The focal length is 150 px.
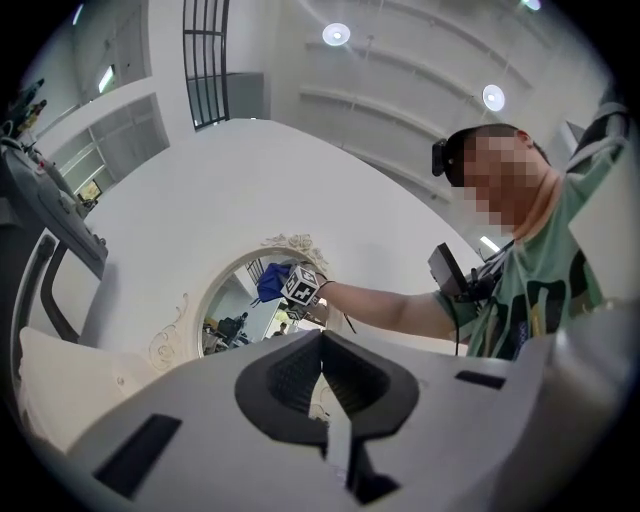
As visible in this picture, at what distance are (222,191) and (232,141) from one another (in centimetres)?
102.8

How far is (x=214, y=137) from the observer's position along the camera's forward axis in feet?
4.283

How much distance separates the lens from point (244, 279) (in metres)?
0.583

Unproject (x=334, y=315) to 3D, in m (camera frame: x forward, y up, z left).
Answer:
(0.532, -0.218, -0.053)

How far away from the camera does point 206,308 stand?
47.3 centimetres

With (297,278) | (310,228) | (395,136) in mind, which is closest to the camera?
(297,278)

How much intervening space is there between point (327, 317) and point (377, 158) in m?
5.218

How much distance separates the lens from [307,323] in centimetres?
53.6

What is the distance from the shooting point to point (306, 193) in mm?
897

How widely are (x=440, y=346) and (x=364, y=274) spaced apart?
515mm

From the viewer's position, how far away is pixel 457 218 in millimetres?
4113

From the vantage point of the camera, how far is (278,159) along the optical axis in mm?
1111

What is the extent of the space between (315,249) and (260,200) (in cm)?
44.8

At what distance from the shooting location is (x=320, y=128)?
12.804 ft

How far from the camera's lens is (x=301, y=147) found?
1.354 metres

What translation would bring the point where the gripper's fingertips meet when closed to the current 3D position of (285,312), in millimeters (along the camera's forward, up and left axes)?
(443, -163, 140)

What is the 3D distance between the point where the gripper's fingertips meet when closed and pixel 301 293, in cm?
29.0

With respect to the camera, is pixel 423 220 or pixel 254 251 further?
pixel 423 220

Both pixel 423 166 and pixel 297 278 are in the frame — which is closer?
pixel 297 278

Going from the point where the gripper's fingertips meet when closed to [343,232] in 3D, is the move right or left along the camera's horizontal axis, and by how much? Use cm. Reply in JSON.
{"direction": "right", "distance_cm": 11.4}

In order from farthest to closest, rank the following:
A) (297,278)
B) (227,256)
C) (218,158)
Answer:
(218,158), (227,256), (297,278)

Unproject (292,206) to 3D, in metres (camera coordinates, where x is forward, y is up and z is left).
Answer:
(0.805, 0.277, 0.152)

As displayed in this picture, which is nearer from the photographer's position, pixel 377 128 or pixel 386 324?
pixel 386 324

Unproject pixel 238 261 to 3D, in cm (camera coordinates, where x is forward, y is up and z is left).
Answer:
(57.9, -2.1, 33.6)

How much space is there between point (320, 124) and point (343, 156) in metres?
3.901

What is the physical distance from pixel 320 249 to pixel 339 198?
1.529ft

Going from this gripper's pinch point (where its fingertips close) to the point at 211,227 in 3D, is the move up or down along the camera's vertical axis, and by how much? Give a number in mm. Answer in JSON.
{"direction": "up", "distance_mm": 193}
